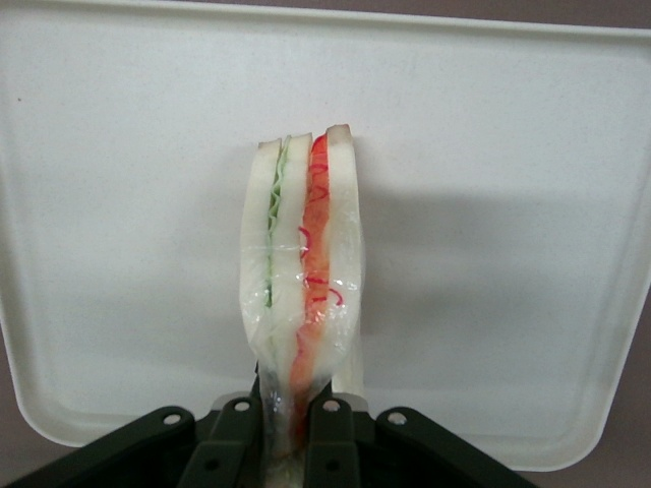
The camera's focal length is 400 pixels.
Estimate depth: pixel (221, 96). about 20.7 cm
Where in the image can you see the tray? (509, 203)
Checking: how far is pixel (347, 405) from my camera right now? about 11.9 cm
Give a pixel on a sandwich, and its distance along the optical axis in cm. (302, 275), 13.4 cm
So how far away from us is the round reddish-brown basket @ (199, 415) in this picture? no round reddish-brown basket visible
